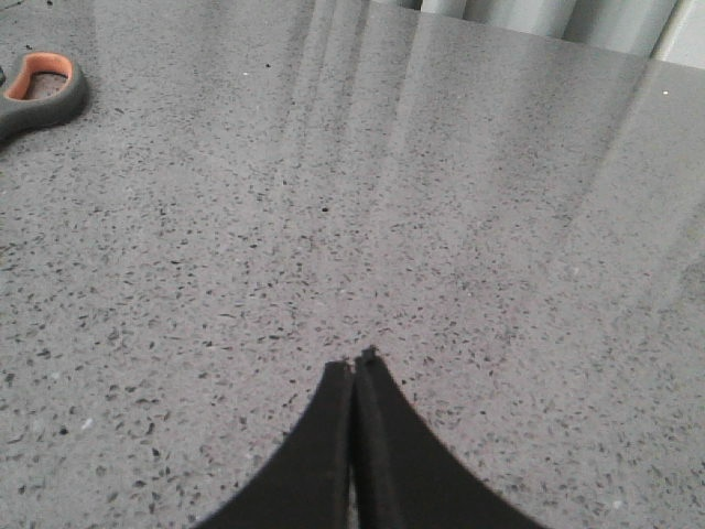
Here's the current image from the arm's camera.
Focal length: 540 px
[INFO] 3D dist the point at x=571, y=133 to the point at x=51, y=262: 0.321 m
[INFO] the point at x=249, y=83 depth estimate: 0.336 m
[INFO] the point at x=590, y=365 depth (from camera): 0.194 m
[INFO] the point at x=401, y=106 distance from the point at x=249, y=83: 0.098 m
